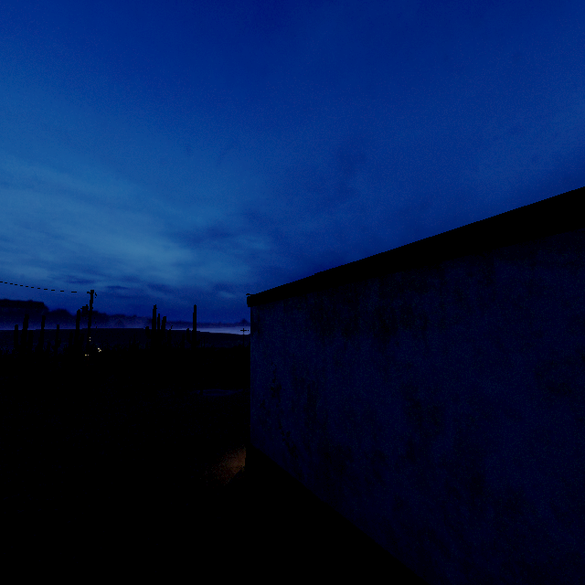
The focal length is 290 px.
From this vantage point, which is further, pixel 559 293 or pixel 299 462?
pixel 299 462

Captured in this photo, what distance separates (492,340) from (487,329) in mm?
98

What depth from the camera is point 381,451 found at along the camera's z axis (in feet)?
11.4

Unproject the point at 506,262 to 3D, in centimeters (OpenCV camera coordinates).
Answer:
(180, -25, 246)

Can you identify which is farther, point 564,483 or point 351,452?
point 351,452

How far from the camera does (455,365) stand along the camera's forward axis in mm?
2781

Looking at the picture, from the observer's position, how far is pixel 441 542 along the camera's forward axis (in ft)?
9.21

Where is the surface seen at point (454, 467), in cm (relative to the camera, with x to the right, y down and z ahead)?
(152, 164, 273)

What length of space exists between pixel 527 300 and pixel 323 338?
2.76m

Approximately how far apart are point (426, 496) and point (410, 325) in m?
1.72

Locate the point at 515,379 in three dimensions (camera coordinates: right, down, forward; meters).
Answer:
(1.80, 0.70, 2.36)

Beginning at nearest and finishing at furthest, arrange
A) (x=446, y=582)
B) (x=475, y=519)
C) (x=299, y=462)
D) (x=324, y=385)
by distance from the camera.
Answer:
(x=475, y=519), (x=446, y=582), (x=324, y=385), (x=299, y=462)

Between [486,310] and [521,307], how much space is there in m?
0.26

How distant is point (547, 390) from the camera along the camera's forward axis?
218cm

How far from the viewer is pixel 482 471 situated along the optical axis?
2.53 m

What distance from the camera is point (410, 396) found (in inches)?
125

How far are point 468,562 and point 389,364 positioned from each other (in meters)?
1.81

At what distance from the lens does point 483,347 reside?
2580 mm

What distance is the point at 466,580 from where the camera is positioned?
102 inches

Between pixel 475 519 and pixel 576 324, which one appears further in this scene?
pixel 475 519

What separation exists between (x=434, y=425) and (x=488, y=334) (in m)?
1.08

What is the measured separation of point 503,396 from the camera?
2426mm

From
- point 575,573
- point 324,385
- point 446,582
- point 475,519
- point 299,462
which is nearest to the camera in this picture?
point 575,573
